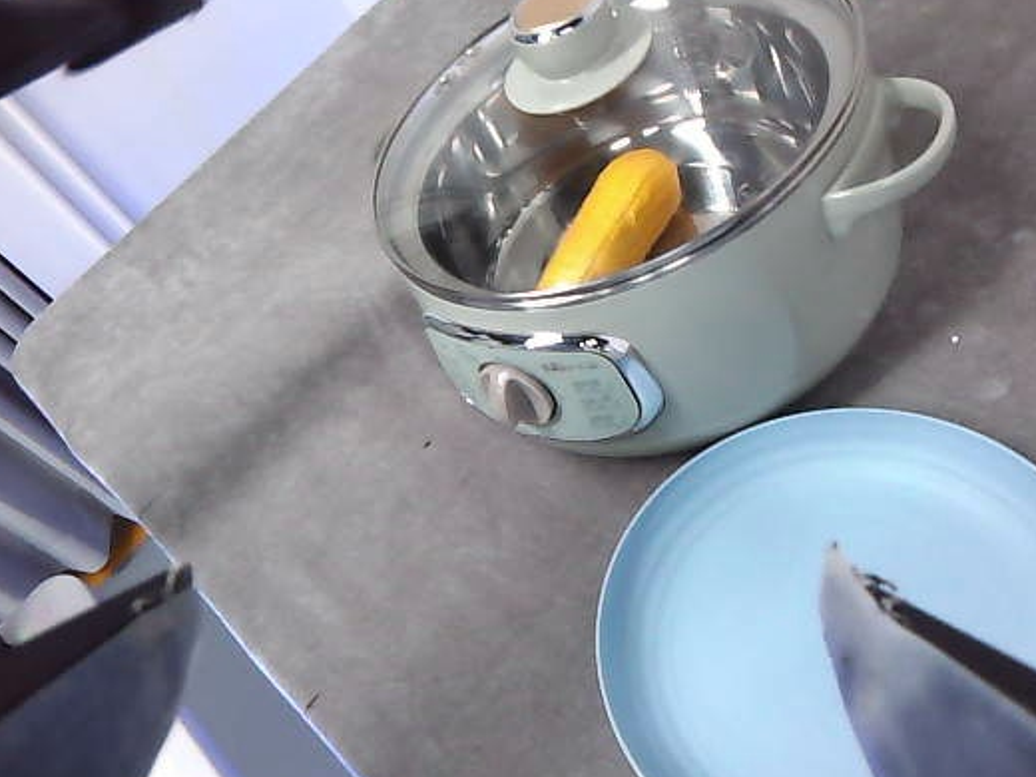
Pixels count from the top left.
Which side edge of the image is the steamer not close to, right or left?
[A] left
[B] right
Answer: A
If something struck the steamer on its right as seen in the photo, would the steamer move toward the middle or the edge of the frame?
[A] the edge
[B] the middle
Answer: B
